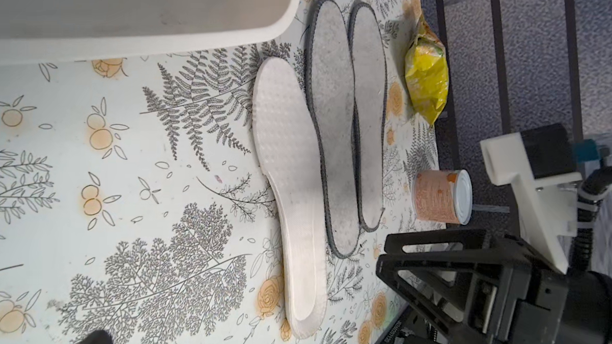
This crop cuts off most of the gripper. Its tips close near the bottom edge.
Could you tell me how far to the left or right the floral table cover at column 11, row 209 is from the fingers? Report lengths in mm. No need to be exact. Don't use digits.

left: one hundred thirty-one millimetres

How far must I push the gripper forward so the fingertips line up with the floral table cover? Report lengths in mm. No need to be exact. Don't use digits.

seventy-seven millimetres

